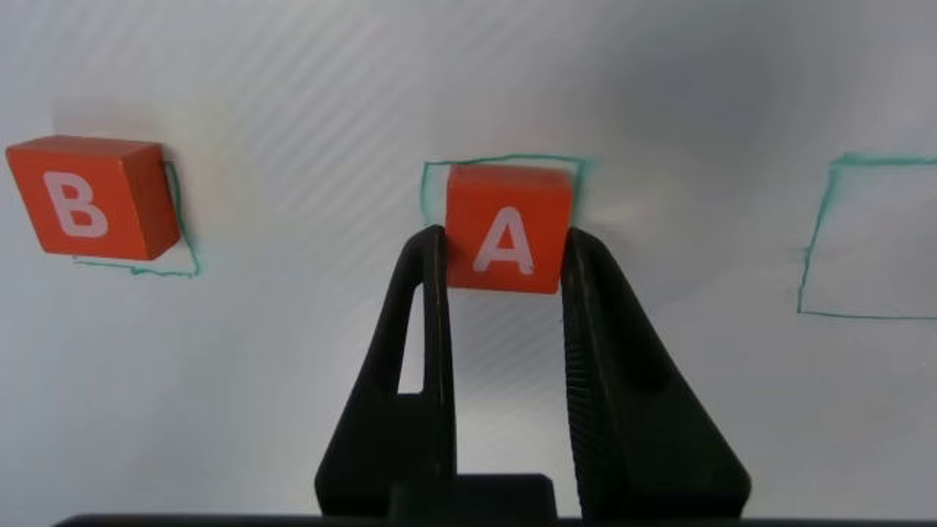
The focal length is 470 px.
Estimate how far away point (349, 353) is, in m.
0.158
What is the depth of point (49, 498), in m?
0.202
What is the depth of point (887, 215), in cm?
12.7
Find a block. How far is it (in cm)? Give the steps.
Location: (92, 185)
Edge pixels: (89, 255), (97, 139)
Span in the image = sqrt((97 - 89)^2 + (255 - 139)^2) = 116 px
Real span: about 3.1 cm
Distance = focal length * real span / span in the image = 470 * 3.1 / 116 = 12.6 cm
